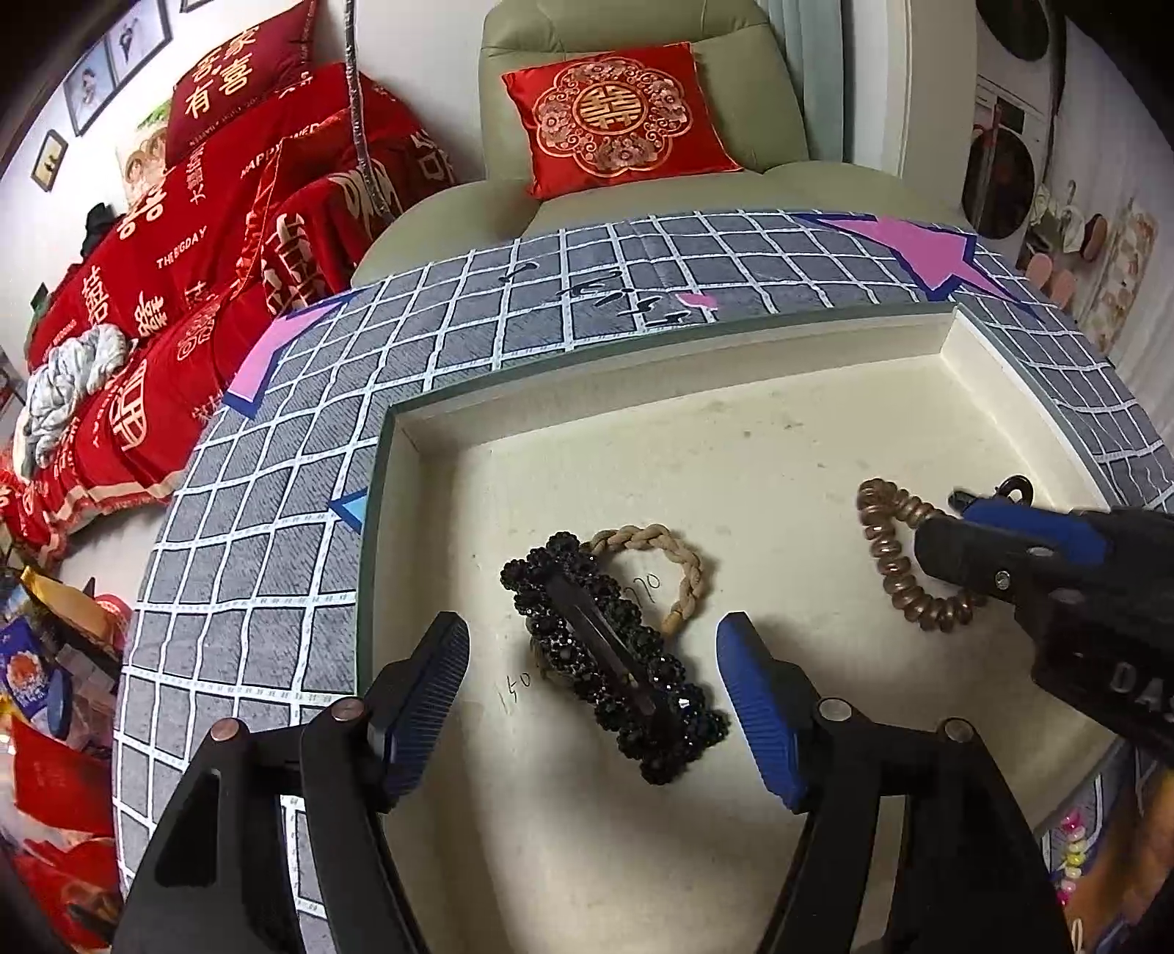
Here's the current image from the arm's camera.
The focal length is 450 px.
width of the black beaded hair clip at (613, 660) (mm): 27
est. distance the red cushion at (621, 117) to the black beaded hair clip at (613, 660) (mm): 939
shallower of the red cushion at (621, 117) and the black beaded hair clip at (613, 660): black beaded hair clip
